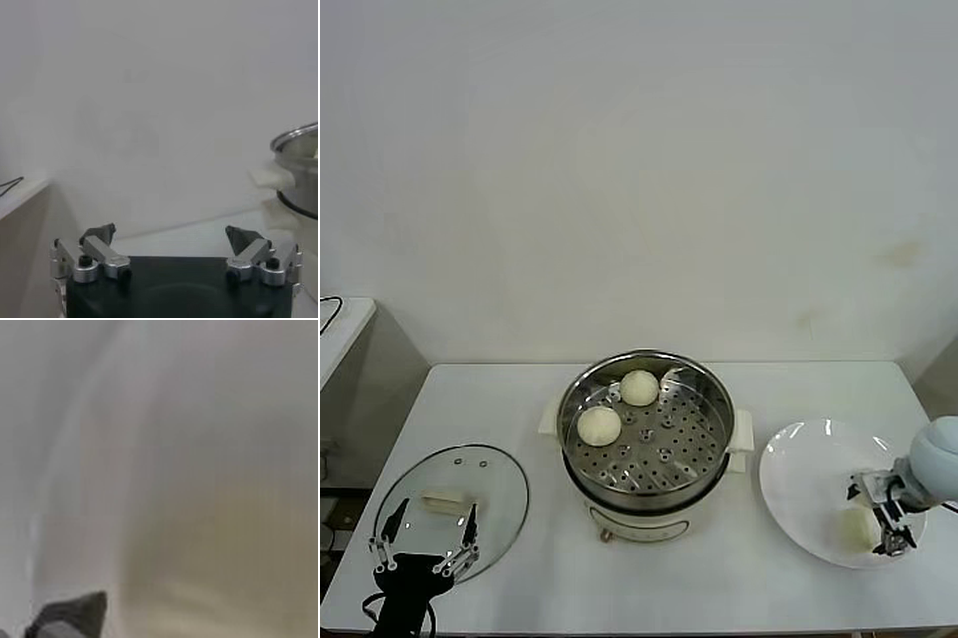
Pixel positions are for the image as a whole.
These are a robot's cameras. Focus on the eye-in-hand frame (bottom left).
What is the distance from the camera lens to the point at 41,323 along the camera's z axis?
0.812 feet

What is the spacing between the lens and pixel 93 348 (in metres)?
0.250

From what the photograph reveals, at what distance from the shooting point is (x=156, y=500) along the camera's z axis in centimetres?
24.7

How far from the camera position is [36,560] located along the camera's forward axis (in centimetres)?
23.8

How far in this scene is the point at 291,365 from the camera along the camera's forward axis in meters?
0.244

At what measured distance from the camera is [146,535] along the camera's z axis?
9.80 inches

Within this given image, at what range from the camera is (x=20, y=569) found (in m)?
0.258

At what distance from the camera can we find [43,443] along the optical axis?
0.253m

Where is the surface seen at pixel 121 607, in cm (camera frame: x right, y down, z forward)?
(-1.3, 4.5, 25.1)

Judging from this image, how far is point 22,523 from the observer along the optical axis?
0.256 m

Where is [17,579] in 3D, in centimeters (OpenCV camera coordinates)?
(-5.0, 3.6, 25.9)

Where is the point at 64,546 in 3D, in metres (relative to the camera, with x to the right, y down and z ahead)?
(-0.031, 0.022, 0.240)
